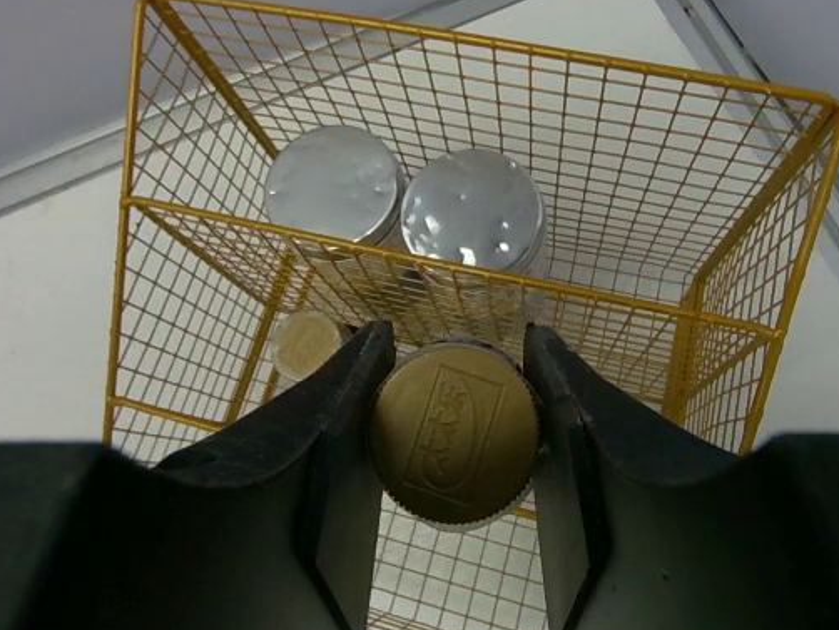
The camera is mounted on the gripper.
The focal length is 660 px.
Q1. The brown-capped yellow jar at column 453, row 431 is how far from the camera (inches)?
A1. 4.1 inches

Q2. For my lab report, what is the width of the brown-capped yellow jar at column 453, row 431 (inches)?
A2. 1.0 inches

